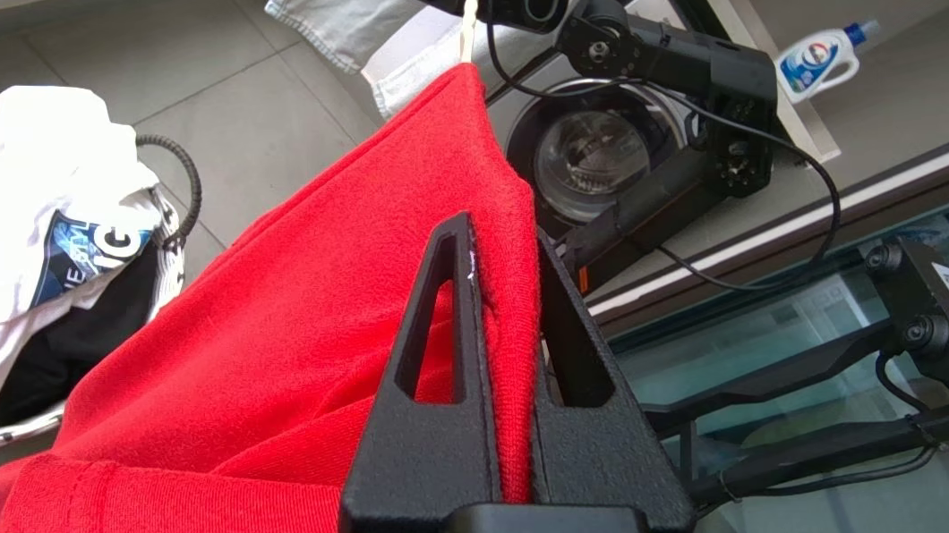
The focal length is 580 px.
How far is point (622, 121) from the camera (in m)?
1.565
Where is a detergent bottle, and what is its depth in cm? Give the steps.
Location: (819, 60)
Edge pixels: (819, 32), (842, 83)
Size in pixels = sqrt((842 - 819)^2 + (83 - 32)^2) = 56 px
Physical size ≈ 14.9 cm
Distance = focal length * physical size / size in pixels = 580 * 14.9 / 56 = 154.3 cm
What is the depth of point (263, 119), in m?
1.388
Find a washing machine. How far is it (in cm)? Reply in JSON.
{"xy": [590, 159], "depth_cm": 166.6}
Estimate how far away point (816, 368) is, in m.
0.377
